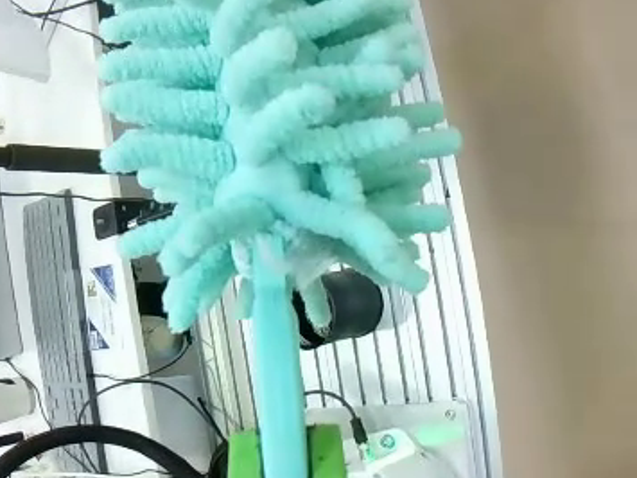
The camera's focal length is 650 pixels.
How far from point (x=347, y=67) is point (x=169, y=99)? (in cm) 3.4cm
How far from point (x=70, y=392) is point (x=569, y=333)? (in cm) 74.1cm
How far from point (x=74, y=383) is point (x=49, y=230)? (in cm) 23.8cm
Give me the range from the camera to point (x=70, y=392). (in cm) 91.6cm
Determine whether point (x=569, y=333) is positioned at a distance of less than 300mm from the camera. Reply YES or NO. NO
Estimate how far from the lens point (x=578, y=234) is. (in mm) 468mm
